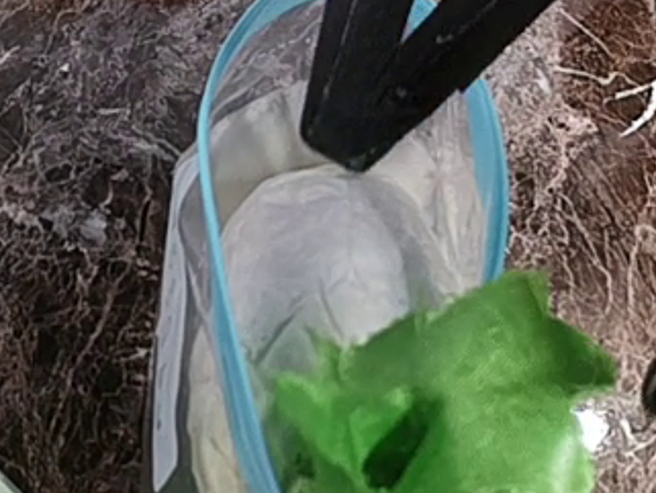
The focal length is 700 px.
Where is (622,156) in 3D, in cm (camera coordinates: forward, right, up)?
(30.9, 13.9, 4.3)

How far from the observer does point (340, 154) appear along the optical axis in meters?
0.100

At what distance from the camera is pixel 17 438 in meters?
0.216

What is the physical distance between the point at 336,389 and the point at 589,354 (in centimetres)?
2.9

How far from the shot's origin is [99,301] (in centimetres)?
24.0

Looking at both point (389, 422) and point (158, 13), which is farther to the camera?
point (158, 13)

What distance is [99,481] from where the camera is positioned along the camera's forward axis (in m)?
0.215

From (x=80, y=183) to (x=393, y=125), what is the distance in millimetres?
184

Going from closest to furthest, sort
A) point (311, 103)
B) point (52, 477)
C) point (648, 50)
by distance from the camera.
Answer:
point (311, 103) → point (52, 477) → point (648, 50)

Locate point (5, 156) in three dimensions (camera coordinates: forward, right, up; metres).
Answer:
(0.256, -0.127, 0.036)

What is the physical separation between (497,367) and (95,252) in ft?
0.669

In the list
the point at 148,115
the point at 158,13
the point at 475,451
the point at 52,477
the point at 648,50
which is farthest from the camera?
the point at 648,50

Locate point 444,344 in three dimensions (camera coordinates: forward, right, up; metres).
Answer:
(0.074, 0.012, -0.010)

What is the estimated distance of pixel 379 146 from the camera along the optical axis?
105 millimetres

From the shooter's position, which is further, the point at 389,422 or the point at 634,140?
the point at 634,140

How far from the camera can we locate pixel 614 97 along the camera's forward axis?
324 millimetres

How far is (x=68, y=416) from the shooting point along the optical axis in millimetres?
222

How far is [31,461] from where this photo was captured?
0.214 m

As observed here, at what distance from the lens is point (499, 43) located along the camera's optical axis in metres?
0.111

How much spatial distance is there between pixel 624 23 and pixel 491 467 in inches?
13.82

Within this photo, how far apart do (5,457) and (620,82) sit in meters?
0.322
